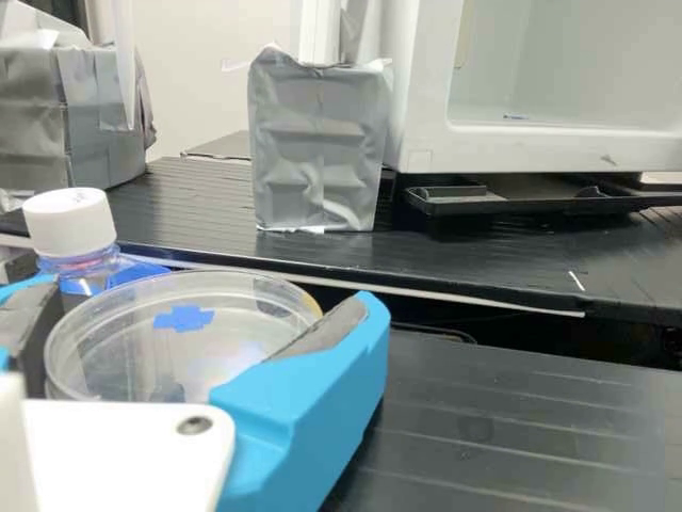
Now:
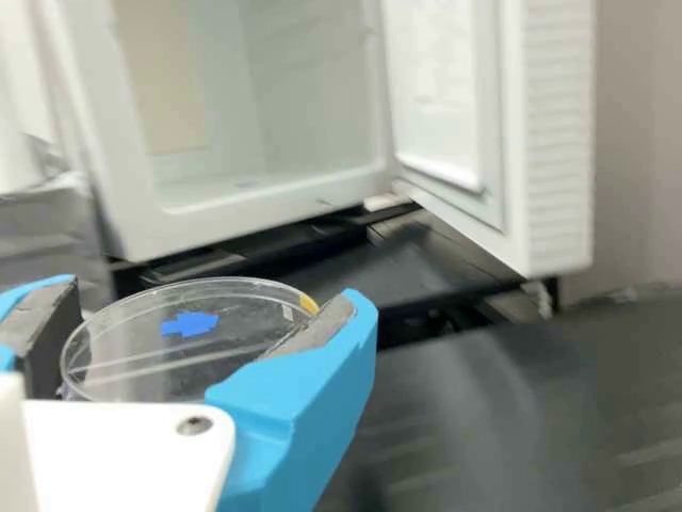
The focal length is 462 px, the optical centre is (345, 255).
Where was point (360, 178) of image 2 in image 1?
[660, 145]
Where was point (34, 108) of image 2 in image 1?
out of view
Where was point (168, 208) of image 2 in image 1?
[452, 123]
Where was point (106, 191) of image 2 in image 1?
[403, 88]
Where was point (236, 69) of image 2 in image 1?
out of view
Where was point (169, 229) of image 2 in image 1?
[446, 147]
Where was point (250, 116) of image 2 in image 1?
[513, 44]
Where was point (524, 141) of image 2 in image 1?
out of view
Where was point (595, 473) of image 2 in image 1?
out of view
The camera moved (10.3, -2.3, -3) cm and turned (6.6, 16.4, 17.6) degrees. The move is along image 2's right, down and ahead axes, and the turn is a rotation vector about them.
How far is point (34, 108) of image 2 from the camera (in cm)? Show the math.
Match in image 1: out of view, so can't triangulate
Estimated depth ~ 42.5 cm
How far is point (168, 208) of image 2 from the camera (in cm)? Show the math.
Match in image 1: (452, 123)
Lens distortion: small
Without the rotation = (452, 123) rotated by (-6.6, -16.4, -17.6) degrees = (284, 175)
Shift in x = 284 - 168 = 116 px
Pixels from centre = 284 - 345 = -61 px
Depth = (focal length * move right - pixels from centre * move ahead) / shift = (462 * 10.3 - (-61) * (-3)) / 116 = (4758.6 - 183) / 116 = 4575.6 / 116 = 39.4 cm
